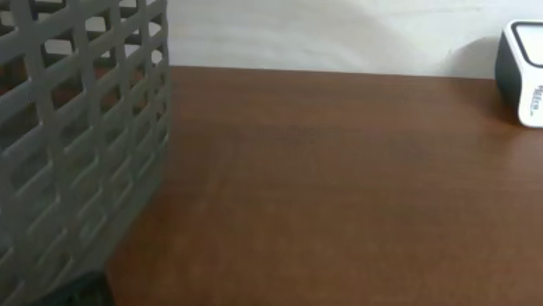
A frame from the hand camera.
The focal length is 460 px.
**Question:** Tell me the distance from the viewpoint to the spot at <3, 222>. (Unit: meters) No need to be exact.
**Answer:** 0.22 meters from the camera.

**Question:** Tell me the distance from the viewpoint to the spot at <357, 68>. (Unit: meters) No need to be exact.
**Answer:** 0.62 meters from the camera.

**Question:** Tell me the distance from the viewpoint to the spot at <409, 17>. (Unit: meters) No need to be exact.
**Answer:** 0.57 meters from the camera.

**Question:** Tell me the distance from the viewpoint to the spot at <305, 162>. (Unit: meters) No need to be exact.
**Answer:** 0.44 meters from the camera.

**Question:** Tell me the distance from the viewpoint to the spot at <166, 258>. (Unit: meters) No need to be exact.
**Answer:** 0.34 meters from the camera.

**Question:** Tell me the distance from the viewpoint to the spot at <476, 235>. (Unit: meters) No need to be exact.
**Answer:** 0.34 meters from the camera.

